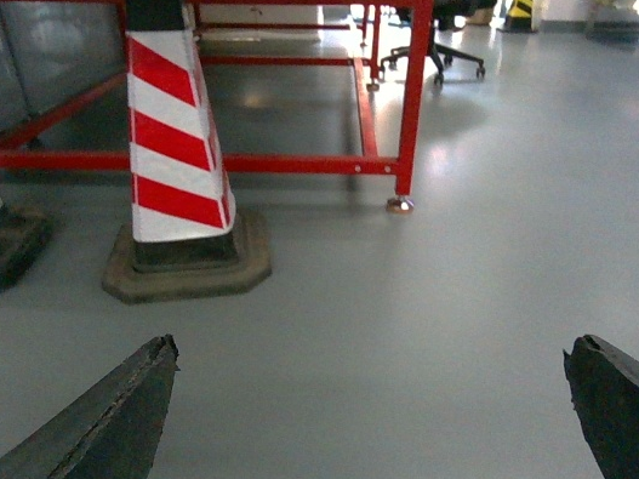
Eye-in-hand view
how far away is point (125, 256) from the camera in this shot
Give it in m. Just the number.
1.132
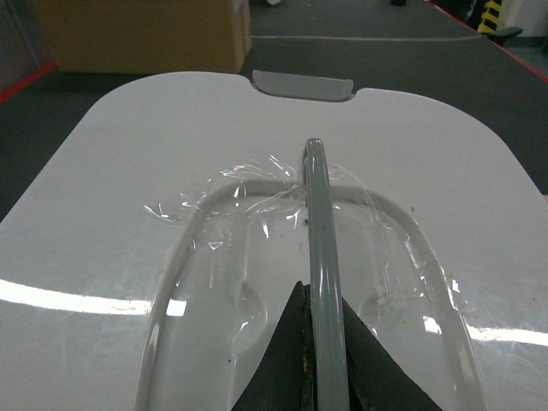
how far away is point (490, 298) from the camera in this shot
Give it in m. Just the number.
0.122
